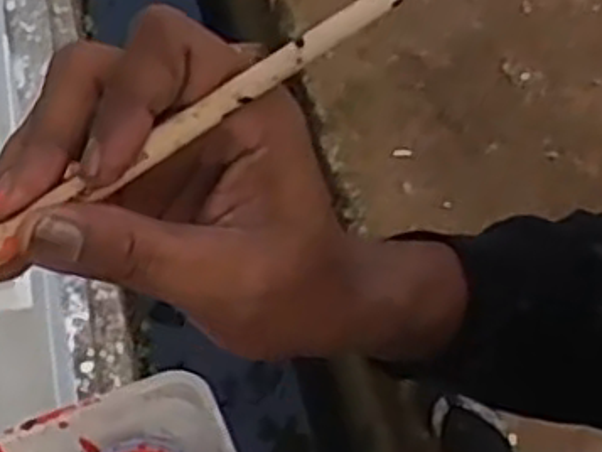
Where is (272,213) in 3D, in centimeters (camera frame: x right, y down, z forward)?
(-0.9, -0.4, 31.6)

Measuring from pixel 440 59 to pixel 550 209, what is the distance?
1.101 feet

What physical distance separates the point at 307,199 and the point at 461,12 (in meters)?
1.662

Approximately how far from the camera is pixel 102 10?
234.8 centimetres

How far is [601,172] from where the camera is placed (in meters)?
1.761

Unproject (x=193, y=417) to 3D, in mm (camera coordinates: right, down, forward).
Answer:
(-50, 89, 476)

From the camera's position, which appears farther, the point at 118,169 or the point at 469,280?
the point at 469,280

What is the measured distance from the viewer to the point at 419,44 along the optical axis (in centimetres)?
189.4

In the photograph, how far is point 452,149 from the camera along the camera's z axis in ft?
5.784

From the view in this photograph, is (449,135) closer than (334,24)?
No

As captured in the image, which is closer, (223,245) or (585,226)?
(223,245)

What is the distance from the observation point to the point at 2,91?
1834mm

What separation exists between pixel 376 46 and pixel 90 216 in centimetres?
162.0

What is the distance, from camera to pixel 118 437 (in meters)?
0.474

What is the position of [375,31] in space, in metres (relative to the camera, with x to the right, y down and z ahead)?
(0.131, -0.351, 1.857)

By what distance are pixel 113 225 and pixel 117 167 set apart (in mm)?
18

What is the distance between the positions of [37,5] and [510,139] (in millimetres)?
968

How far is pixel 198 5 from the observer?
2.907 meters

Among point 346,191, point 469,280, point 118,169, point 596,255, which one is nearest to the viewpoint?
point 118,169

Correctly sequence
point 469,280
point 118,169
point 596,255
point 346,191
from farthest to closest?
point 346,191, point 596,255, point 469,280, point 118,169

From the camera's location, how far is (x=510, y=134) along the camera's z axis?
178.9cm

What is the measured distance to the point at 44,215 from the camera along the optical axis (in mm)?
283

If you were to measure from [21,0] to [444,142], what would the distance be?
0.889 metres
